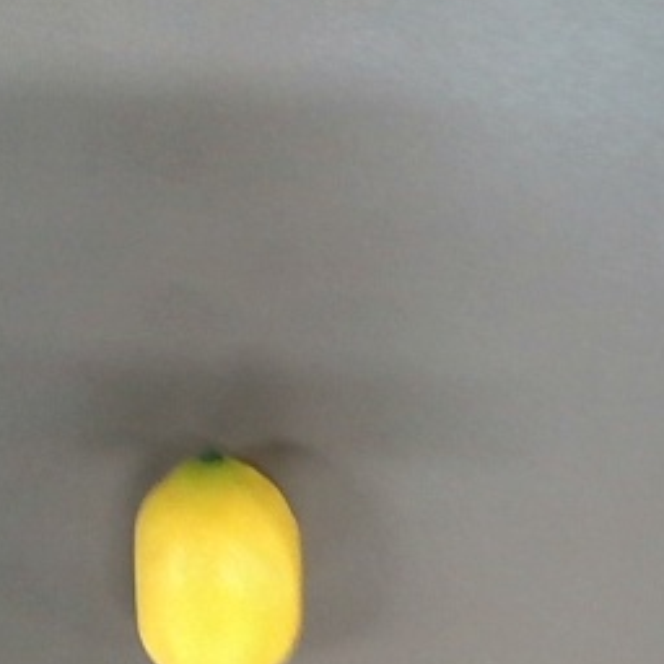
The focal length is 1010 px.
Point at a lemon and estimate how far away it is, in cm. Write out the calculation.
Position in the image: (216, 538)
Edge pixels: (136, 571), (302, 571)
Size in the image = 302 - 136 = 166 px
Real size ≈ 5.9 cm
Distance = focal length · real size / size in the image = 1010 · 5.9 / 166 = 35.9 cm
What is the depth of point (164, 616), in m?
0.352
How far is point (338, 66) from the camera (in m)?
0.341
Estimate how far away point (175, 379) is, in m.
0.381
